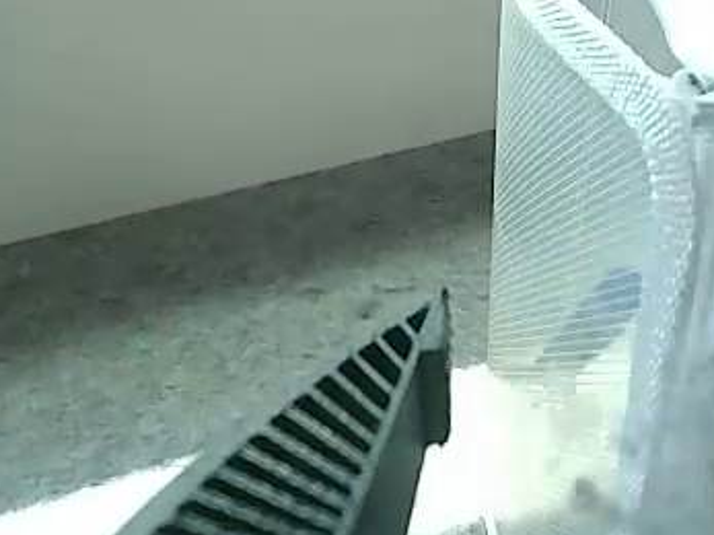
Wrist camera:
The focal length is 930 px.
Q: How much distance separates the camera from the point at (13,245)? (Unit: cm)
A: 50.4 centimetres.
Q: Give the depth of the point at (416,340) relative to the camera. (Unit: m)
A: 0.128 metres.
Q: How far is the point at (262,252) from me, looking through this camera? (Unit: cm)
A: 46.9 centimetres.
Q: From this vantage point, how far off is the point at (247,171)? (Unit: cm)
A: 52.4 centimetres.
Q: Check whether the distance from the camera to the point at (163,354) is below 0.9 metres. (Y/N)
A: Y.
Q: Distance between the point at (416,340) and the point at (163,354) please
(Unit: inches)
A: 11.9 inches.
